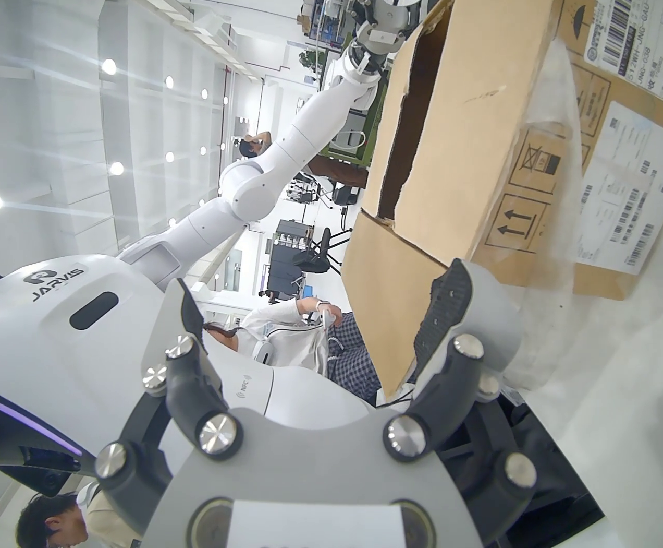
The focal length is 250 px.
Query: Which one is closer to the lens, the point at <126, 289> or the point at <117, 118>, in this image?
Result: The point at <126, 289>
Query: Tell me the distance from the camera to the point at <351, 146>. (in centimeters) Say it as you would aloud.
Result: One hundred eighty-four centimetres
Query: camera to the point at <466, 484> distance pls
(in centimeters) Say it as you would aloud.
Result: Seven centimetres
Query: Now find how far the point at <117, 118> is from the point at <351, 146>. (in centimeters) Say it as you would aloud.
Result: Four hundred thirty-one centimetres
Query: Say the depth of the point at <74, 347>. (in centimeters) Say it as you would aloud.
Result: Twenty-six centimetres
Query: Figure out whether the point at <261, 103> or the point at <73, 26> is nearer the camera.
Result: The point at <73, 26>
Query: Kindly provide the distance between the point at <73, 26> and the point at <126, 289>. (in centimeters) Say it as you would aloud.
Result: Four hundred ninety-one centimetres
